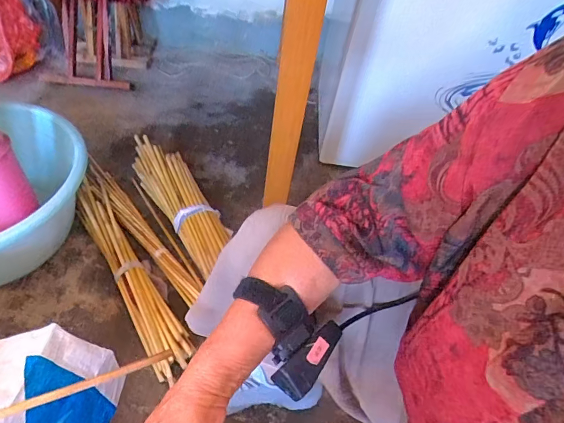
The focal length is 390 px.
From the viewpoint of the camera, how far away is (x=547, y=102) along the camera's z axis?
8.40 inches

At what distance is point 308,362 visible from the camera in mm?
329

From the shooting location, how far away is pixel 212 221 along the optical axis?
86.7 centimetres

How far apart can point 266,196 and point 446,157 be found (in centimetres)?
57.2

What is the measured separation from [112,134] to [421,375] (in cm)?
102.3

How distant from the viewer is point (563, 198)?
0.212 meters

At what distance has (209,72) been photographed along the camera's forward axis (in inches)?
52.89

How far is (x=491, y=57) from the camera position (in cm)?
83.3

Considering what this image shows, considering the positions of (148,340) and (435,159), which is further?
(148,340)

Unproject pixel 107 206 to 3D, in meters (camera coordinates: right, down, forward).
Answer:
(-0.412, -0.011, 0.878)

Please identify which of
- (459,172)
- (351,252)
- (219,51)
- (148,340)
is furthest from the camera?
(219,51)

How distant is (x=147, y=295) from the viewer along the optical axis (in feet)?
2.438

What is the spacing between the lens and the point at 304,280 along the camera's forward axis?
12.98 inches

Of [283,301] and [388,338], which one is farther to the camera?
[388,338]

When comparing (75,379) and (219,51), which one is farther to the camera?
(219,51)

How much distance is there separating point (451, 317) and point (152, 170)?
835 mm

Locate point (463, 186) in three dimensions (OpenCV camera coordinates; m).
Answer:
(0.112, -0.016, 0.259)

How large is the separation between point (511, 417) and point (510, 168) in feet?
0.457

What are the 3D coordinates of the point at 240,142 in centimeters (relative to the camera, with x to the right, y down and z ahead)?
(-12.4, -20.1, 112.9)

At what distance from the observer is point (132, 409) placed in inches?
25.30

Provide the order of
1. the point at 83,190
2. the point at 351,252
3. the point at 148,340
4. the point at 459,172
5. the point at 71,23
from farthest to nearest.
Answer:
the point at 71,23 → the point at 83,190 → the point at 148,340 → the point at 351,252 → the point at 459,172

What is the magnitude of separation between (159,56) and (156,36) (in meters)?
0.144

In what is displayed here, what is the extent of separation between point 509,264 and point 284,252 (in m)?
0.165
